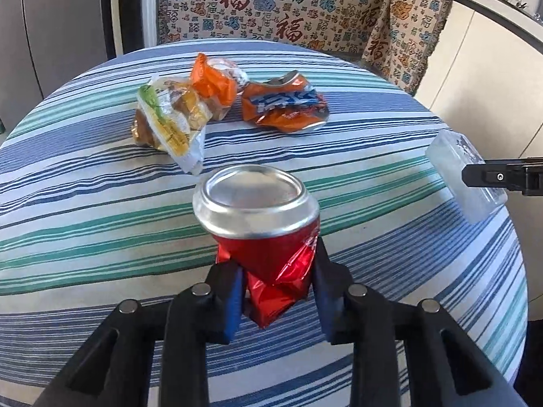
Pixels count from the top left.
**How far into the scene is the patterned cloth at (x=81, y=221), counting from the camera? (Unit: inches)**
5.2 inches

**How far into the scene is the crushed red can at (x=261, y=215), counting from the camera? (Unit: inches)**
3.6 inches

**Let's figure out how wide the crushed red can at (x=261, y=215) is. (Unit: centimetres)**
4.8 centimetres

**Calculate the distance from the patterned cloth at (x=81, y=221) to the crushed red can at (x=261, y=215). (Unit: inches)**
5.5 inches

